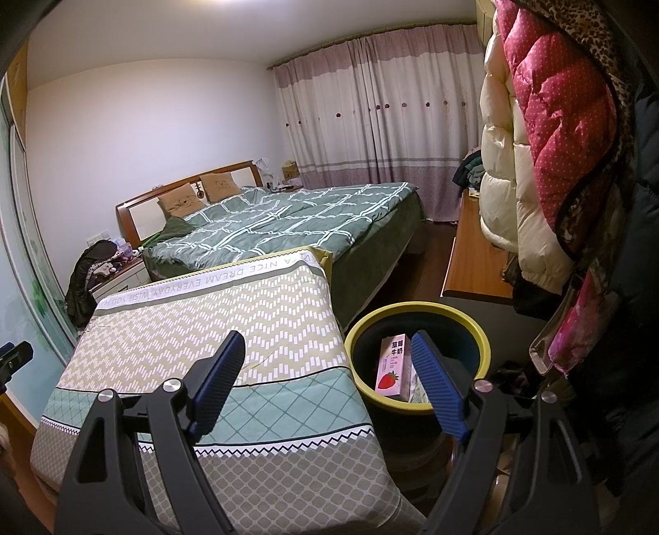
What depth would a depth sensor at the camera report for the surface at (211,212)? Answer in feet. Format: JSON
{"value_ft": 7}
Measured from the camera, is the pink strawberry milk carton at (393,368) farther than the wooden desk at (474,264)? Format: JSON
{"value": false}
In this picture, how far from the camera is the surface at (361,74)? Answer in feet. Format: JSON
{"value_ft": 8}
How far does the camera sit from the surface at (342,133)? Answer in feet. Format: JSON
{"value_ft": 10}
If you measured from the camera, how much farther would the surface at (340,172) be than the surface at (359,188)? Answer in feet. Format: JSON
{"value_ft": 3}
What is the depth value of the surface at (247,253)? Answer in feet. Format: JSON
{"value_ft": 4}
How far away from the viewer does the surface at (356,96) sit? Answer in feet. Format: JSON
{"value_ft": 9}
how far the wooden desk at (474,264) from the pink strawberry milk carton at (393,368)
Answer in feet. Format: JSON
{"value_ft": 2}
